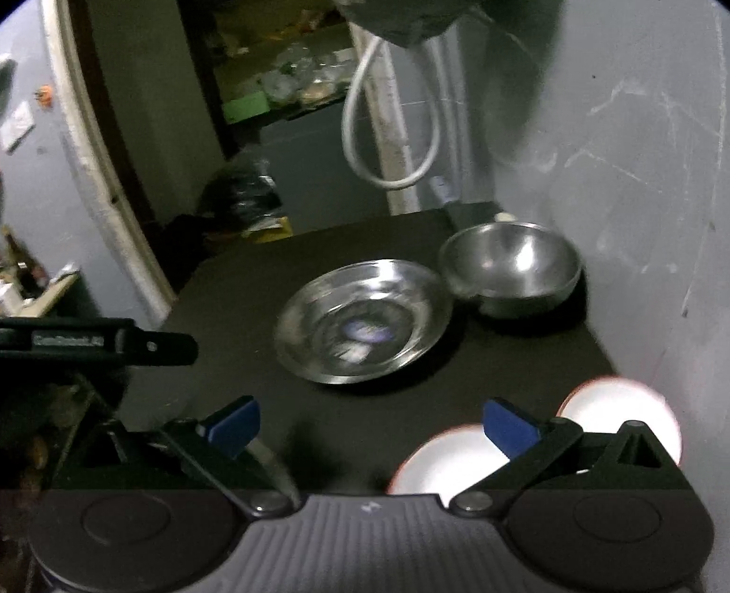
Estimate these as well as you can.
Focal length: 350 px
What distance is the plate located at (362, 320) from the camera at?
Roughly 13.5in.
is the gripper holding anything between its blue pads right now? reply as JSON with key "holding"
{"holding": false}
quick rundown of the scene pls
A black gripper with blue pads is over a dark surface that holds shiny metal dishes and white dishes with reddish rims. A scuffed grey wall runs along the right, and a pale hose loop hangs above the back of the surface. Behind it is a doorway-like frame with cluttered shelving and a dark plastic bag.
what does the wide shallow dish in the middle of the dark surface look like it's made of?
shiny metal, likely steel
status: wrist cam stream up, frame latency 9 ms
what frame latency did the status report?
Frame latency was reported as 9 ms.
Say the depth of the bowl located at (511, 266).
12.6in, roughly.
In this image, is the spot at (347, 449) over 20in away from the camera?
no
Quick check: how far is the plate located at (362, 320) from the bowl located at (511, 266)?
Roughly 6.1in.
